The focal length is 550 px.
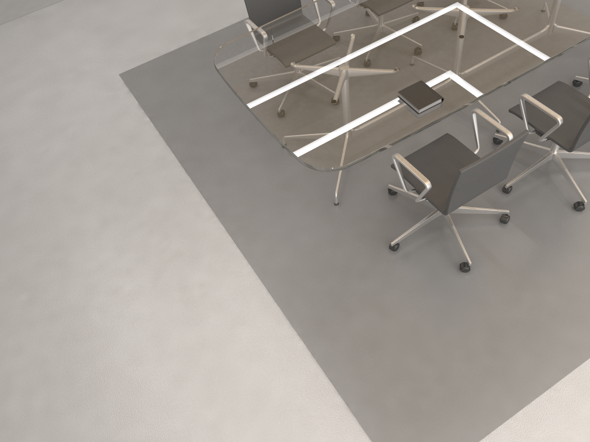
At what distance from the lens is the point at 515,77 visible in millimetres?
2933

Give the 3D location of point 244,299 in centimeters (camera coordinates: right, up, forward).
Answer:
(-29, -44, 314)

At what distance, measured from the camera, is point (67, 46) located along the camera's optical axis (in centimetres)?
494

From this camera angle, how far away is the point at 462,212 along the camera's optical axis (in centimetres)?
322

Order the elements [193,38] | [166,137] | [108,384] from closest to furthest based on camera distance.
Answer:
1. [108,384]
2. [166,137]
3. [193,38]

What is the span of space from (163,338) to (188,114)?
1.84 m

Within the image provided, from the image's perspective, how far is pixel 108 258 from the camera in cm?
343

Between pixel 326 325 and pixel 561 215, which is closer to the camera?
pixel 326 325

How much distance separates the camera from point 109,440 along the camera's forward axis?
8.98 ft

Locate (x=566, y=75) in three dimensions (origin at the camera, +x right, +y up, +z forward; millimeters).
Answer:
(1961, 1052, 3942)

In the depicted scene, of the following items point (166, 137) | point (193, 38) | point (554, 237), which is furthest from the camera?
point (193, 38)

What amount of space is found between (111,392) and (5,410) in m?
0.57

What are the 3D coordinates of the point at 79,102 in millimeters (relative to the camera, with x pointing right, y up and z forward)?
(-1735, 952, 4426)

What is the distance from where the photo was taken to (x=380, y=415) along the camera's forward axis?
8.70 feet

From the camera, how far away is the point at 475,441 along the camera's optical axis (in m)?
2.53

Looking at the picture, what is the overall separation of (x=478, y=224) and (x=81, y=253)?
2.45 metres

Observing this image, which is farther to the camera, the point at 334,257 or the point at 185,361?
the point at 334,257

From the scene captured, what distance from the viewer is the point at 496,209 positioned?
3192 mm

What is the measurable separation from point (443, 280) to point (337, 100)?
1151 millimetres

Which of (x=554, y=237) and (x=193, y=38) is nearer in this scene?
(x=554, y=237)

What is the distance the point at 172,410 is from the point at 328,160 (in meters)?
1.48

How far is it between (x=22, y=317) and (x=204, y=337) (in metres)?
1.13

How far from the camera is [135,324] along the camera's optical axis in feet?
10.2
